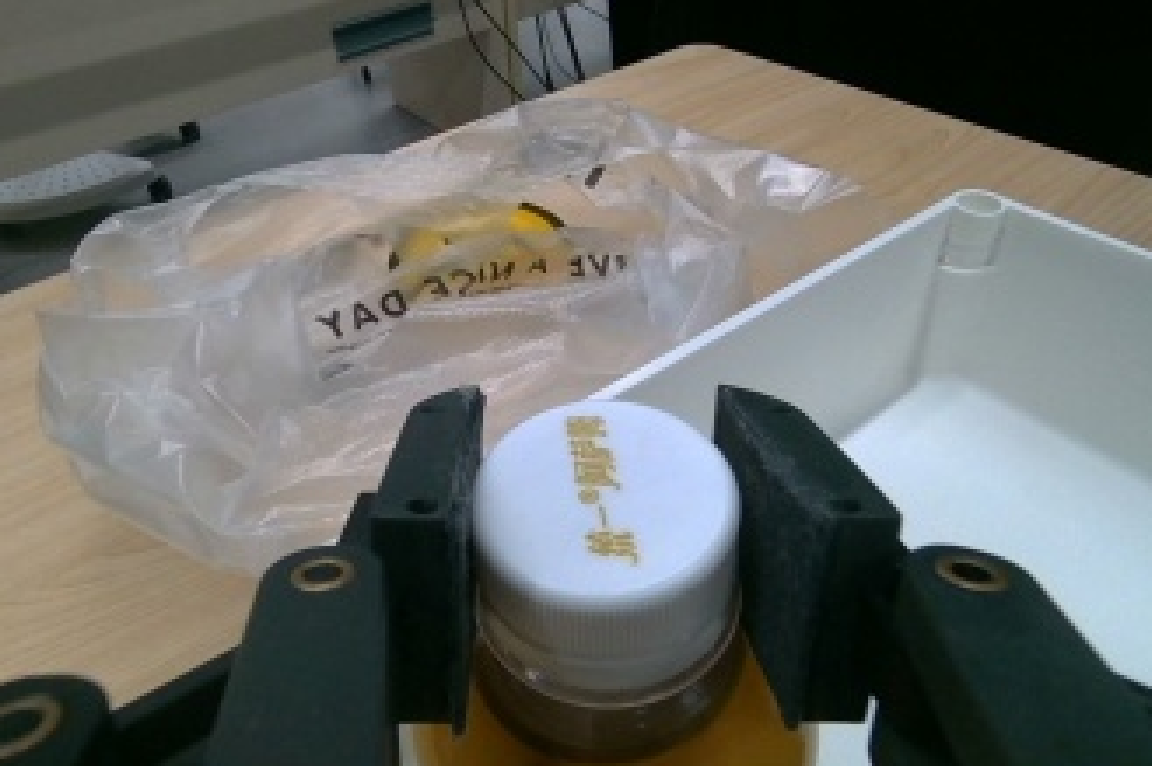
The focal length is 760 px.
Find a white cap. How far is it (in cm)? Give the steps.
Location: (635, 634)
Opposite edges: (477, 545), (733, 545)
Size in pixels = 733 - 477 = 256 px
Physical size ≈ 2.7 cm
Depth = focal length · physical size / size in pixels = 760 · 2.7 / 256 = 8.0 cm
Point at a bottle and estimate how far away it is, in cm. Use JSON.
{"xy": [628, 732], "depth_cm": 8.1}
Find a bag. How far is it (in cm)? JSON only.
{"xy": [505, 257], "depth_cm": 37.3}
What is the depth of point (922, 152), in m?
0.48
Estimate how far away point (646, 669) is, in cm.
7.8
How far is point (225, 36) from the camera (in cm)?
132.3
